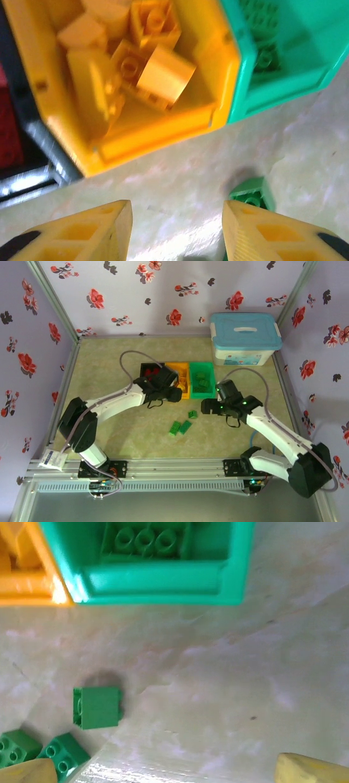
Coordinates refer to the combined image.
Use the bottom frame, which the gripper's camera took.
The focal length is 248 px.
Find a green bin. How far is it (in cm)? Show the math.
Pixel: (158, 579)
Edges: (56, 562), (249, 562)
Span in the image = 249 - 56 = 193 px
Real span ≈ 11.9 cm
Distance from the camera = focal length × real span / span in the image = 248 × 11.9 / 193 = 15.3 cm
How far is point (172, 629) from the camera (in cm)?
19.9
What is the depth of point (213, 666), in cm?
19.0
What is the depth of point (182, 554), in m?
0.176
